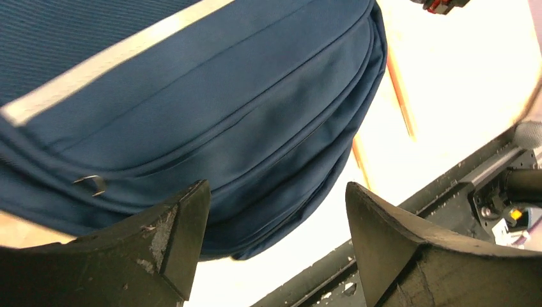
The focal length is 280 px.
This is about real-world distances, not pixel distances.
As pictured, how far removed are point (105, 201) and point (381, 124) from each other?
12.40 inches

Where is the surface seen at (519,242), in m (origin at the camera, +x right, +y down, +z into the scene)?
(0.419, 0.152, 0.470)

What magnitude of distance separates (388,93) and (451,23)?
18.9 cm

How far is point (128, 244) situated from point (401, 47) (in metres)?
0.413

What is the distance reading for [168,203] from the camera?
0.108 meters

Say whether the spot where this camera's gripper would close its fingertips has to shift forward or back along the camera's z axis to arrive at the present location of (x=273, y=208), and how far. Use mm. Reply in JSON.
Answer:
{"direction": "forward", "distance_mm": 107}

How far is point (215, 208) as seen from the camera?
9.05 inches

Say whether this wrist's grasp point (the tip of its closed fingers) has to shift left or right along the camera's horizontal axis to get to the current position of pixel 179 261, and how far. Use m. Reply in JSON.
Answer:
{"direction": "left", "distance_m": 0.037}

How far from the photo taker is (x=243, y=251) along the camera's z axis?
0.262 metres

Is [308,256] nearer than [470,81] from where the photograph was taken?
Yes

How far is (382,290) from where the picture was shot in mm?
96

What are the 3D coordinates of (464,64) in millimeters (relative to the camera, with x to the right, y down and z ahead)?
(303, -143, 439)

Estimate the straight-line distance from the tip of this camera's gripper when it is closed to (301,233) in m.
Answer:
0.168

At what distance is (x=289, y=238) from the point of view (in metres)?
0.295

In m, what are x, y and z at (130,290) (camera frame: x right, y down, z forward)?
(-0.038, 0.036, 0.071)

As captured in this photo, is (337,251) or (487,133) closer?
(337,251)

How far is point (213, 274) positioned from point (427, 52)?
41.2cm

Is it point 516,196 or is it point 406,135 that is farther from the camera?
point 516,196

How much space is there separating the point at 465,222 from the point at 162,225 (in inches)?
18.55

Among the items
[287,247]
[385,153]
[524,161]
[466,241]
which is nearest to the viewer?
[466,241]

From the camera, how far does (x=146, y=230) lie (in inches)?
3.20

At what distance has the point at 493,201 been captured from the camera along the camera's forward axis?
43.2cm

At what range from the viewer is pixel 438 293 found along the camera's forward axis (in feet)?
0.209

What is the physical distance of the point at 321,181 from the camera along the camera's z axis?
0.281 metres

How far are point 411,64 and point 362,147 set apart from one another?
151 mm

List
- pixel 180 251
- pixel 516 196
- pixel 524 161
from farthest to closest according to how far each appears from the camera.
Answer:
pixel 524 161 → pixel 516 196 → pixel 180 251

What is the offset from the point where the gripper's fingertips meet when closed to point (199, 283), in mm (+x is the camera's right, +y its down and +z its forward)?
(-70, 101, 105)
